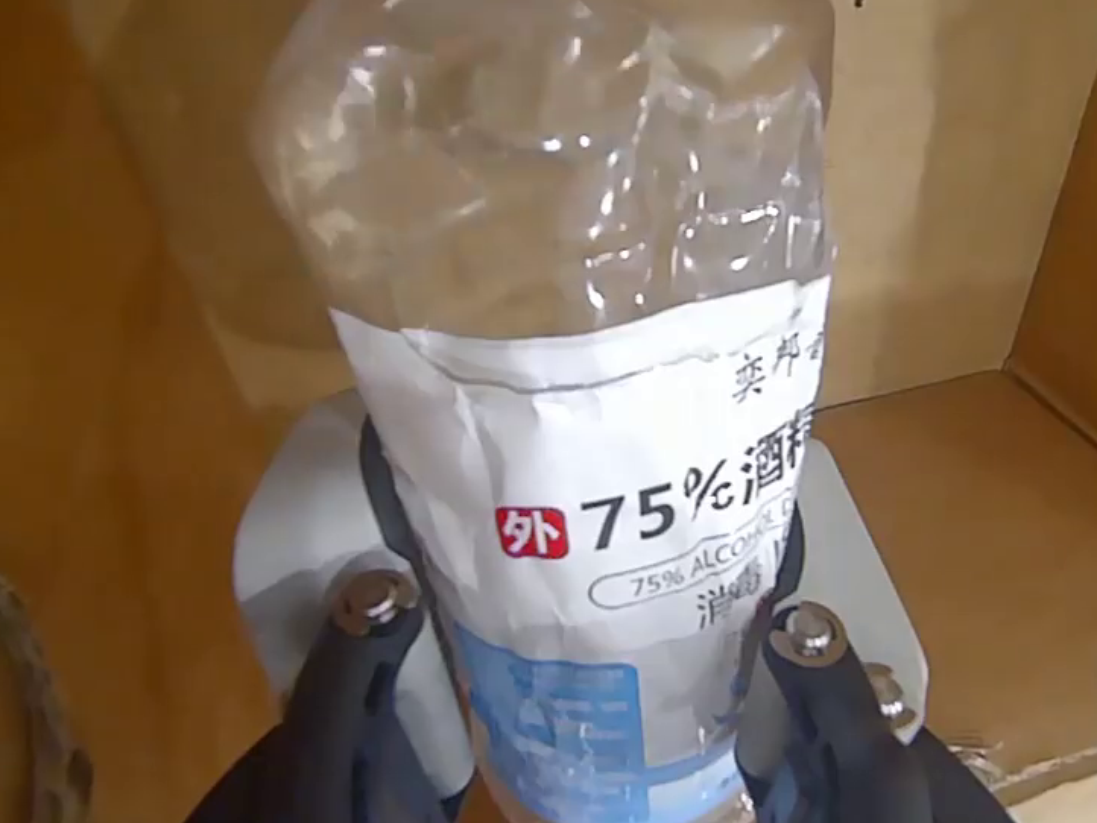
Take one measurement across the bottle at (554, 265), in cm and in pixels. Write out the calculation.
True size ≈ 5.3 cm
Edge pixels: (310, 265), (831, 265)
Size in the image = 831 - 310 = 521 px
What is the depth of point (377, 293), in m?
0.07
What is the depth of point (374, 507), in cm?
10.0
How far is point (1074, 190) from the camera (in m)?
0.26
